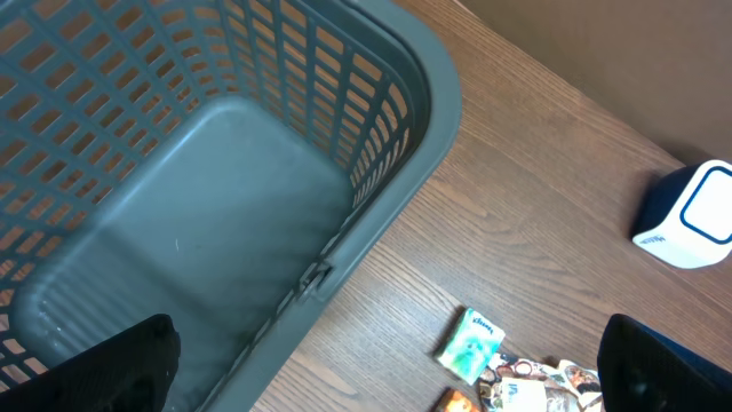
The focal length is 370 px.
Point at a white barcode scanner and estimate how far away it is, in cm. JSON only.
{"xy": [682, 232], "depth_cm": 46.2}
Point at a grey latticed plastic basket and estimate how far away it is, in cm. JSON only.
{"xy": [230, 127], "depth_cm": 46.6}
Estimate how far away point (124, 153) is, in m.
0.40
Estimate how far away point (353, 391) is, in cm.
44.2
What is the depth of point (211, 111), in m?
0.46
